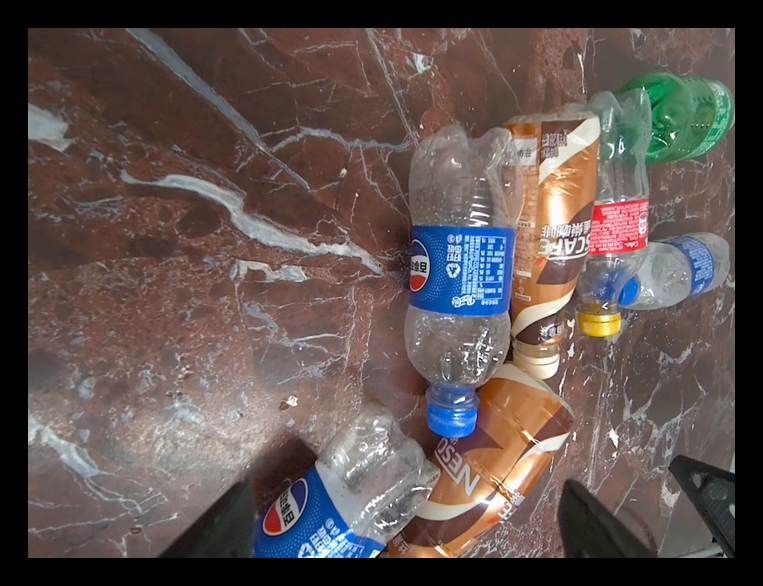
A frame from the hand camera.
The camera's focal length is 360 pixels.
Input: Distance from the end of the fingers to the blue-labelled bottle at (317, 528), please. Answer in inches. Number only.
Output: 3.7
